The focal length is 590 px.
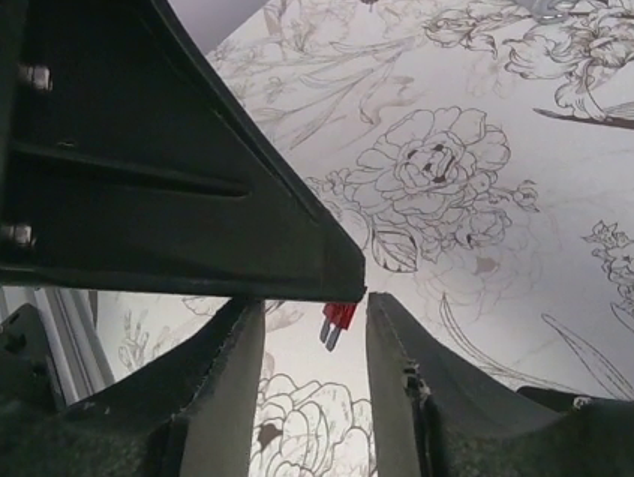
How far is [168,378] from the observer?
0.088m

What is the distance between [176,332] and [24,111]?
12.68 inches

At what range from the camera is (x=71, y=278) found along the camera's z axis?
10.7 cm

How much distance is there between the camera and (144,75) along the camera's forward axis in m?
0.124

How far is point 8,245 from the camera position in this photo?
105mm

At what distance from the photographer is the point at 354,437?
30.6 cm

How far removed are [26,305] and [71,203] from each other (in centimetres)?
44.9

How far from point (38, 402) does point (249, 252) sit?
36.1cm

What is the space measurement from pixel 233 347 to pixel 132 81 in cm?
6.1

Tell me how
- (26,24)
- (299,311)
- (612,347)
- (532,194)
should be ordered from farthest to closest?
(299,311) > (532,194) > (612,347) > (26,24)

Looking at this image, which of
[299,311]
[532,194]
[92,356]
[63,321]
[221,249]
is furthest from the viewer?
[63,321]

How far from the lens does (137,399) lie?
0.256ft

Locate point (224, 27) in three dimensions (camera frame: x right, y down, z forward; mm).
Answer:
(-111, -251, 699)

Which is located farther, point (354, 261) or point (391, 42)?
point (391, 42)

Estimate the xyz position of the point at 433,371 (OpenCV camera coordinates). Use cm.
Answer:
(1.8, 2.1, 9.3)

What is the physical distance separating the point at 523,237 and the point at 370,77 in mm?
218

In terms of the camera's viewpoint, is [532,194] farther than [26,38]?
Yes

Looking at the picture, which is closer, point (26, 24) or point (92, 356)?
point (26, 24)

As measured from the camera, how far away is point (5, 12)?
105 mm

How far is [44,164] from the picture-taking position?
10.9 centimetres

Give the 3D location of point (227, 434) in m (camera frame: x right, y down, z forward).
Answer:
(-0.013, 0.028, 0.086)

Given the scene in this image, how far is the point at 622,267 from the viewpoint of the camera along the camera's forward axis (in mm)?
291

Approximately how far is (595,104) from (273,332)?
0.245 meters
